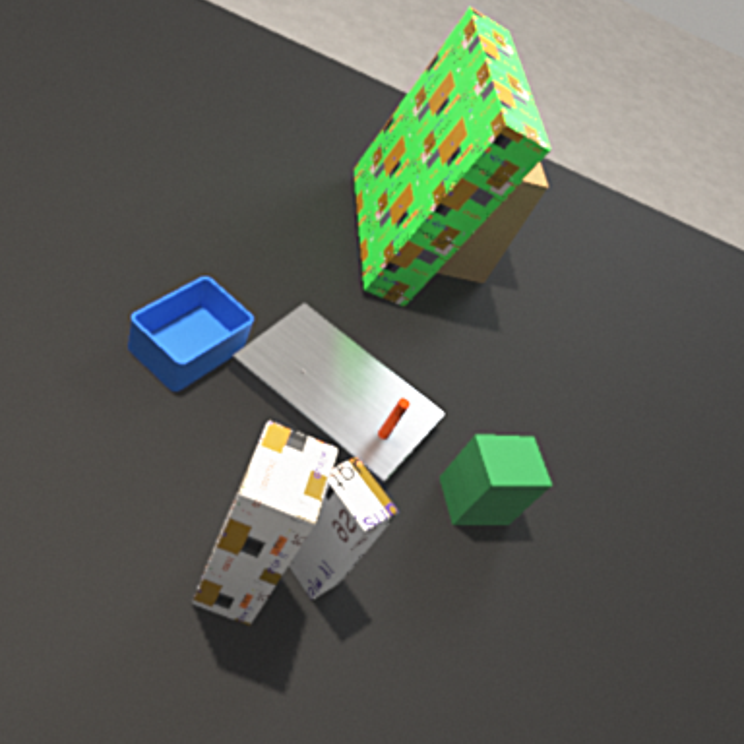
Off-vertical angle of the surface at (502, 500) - 0°
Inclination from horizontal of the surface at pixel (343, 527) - 90°
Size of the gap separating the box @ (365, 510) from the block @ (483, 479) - 4 inches
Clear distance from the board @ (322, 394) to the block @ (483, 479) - 1 inch
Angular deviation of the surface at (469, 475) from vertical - 0°
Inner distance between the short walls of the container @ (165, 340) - 3 inches
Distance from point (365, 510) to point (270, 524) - 3 inches
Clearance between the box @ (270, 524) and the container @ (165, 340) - 5 inches
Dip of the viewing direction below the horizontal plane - 45°
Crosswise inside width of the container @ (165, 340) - 2 inches
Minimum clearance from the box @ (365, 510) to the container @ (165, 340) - 6 inches
